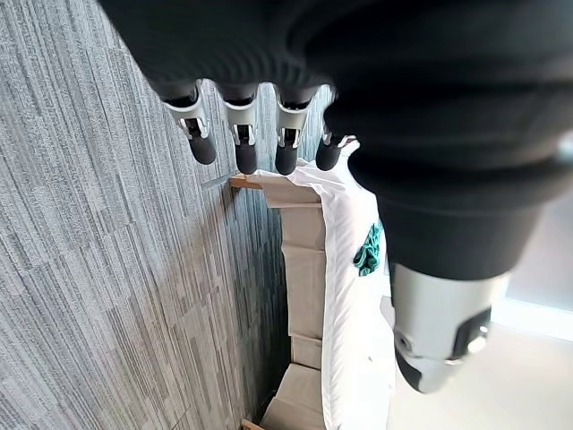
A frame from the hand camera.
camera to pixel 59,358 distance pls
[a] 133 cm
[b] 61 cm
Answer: b
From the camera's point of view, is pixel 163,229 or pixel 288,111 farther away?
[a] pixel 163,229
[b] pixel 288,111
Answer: a
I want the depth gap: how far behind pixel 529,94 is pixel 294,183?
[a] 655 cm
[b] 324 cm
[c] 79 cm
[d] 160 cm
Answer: c
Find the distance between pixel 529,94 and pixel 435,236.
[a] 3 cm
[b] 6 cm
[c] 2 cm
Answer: a
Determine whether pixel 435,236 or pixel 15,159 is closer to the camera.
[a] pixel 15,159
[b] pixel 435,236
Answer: b
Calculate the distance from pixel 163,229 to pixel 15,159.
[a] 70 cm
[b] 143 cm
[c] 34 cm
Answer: c
